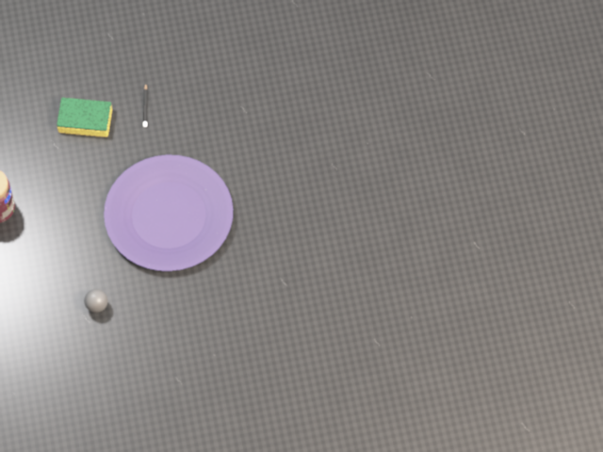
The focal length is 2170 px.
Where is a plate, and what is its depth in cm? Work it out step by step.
Position in the image: (168, 213)
Edges: (105, 213), (232, 213)
Size in pixels = 232 − 105 = 127 px
True size ≈ 23.5 cm
Distance = focal length × true size ÷ size in pixels = 2170 × 23.5 ÷ 127 = 401.5 cm
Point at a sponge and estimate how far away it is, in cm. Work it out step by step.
Position in the image: (84, 117)
Edges: (58, 114), (109, 119)
Size in pixels = √((109 − 58)² + (119 − 114)²) = 51 px
True size ≈ 9.6 cm
Distance = focal length × true size ÷ size in pixels = 2170 × 9.6 ÷ 51 = 408.5 cm
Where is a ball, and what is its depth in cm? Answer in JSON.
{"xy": [95, 300], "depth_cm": 391.5}
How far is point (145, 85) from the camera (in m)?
4.148
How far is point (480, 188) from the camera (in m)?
4.063
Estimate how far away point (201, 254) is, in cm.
398.6
